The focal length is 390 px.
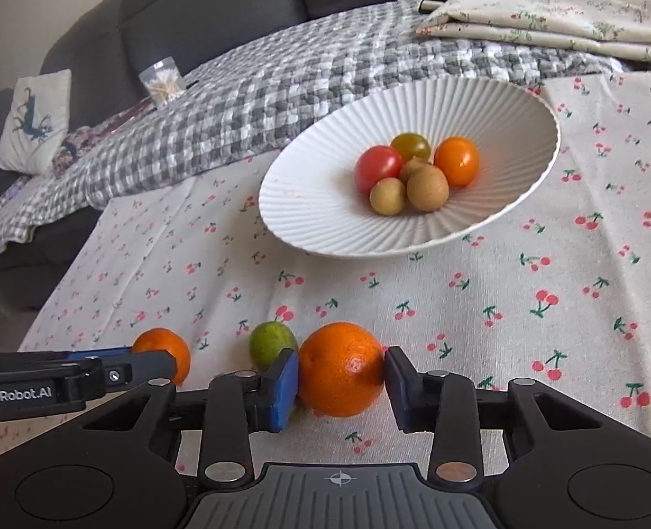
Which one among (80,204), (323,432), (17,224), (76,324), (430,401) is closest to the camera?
(430,401)

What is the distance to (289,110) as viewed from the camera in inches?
16.02

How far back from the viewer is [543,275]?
188 mm

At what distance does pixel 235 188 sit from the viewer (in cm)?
40.6

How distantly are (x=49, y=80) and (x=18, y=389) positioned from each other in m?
1.429

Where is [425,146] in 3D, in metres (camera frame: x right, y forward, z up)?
(0.074, 0.279, 0.088)

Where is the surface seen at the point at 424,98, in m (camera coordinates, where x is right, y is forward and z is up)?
(0.086, 0.317, 0.146)

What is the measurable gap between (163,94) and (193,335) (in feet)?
1.819

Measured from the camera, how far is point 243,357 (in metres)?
0.236

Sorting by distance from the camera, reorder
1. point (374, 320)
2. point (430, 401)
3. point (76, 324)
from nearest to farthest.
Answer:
point (430, 401) < point (374, 320) < point (76, 324)

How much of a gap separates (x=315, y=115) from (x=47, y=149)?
3.895ft

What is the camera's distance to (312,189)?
0.297 metres

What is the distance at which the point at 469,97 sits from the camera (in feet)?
0.946

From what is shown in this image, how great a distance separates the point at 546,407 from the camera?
7.4 centimetres

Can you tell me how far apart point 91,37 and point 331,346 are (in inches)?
55.43

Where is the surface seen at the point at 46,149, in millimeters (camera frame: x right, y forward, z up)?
(-964, 1067, 387)

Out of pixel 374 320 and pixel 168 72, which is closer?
pixel 374 320

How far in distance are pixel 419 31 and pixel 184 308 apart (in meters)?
0.359

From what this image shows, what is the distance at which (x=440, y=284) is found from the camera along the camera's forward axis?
0.704ft

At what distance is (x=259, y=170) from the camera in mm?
409

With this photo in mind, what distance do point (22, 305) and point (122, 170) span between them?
0.953 m

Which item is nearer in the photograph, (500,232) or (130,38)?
(500,232)

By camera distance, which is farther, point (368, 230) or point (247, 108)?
point (247, 108)
